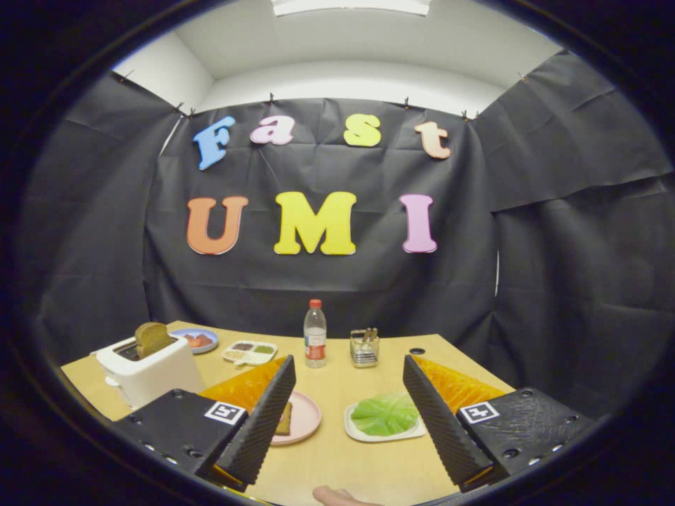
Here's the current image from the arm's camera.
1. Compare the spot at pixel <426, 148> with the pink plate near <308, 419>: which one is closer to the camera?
The pink plate near <308, 419>
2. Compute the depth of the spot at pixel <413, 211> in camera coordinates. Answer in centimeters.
99 cm
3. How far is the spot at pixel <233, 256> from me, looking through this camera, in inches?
37 in
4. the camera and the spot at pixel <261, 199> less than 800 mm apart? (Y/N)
N
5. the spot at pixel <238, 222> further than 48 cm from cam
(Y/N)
Y
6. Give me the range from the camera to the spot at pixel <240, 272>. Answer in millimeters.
945 mm
